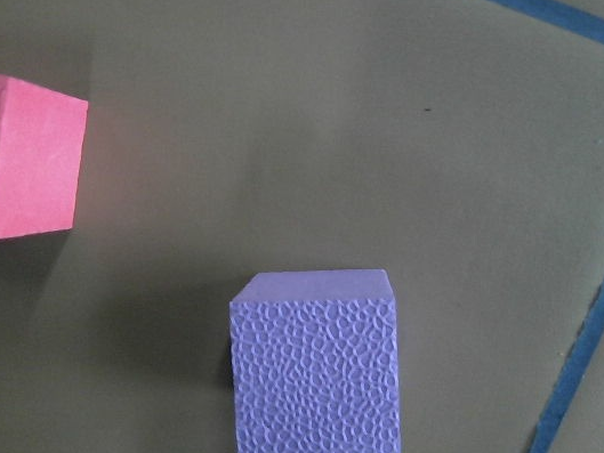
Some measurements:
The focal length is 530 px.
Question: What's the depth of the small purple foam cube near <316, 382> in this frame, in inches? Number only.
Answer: 7.8

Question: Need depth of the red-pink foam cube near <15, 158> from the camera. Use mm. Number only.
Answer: 209

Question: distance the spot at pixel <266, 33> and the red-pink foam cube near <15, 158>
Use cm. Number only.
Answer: 12.0

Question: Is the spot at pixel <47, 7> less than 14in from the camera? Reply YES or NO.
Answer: YES

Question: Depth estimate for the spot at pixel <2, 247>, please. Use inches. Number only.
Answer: 10.4

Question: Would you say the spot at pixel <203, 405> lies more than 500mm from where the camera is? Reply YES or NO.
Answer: NO

